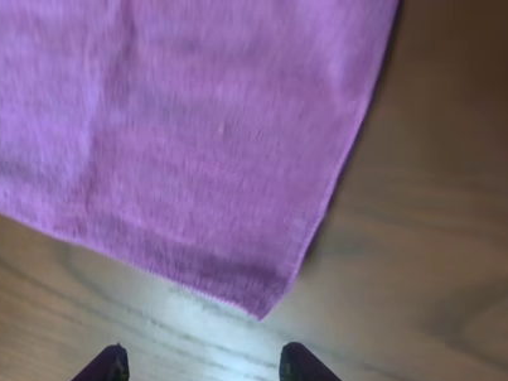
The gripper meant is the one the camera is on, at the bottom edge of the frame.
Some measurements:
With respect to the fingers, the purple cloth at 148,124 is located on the left.
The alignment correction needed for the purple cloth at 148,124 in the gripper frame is 1.2 inches left and 1.0 inches up.
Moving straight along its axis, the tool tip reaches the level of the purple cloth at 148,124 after 6.9 inches.
